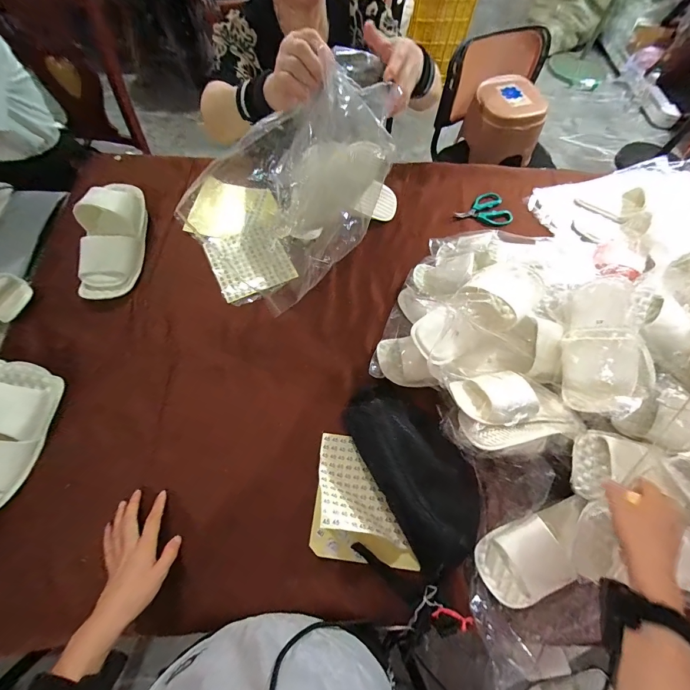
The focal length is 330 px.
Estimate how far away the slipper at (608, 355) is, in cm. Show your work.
Edges: (609, 276), (609, 417)
Real span across the view ≈ 23.3 cm
Span in the image = 417 − 276 = 141 px
Depth = focal length × real span ÷ span in the image = 330 × 23.3 ÷ 141 = 54.5 cm
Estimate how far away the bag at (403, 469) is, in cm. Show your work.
Edges: (365, 386), (461, 563)
Real span across the view ≈ 32.2 cm
Span in the image = √((461 − 365)² + (563 − 386)²) = 201 px
Depth = focal length × real span ÷ span in the image = 330 × 32.2 ÷ 201 = 52.9 cm
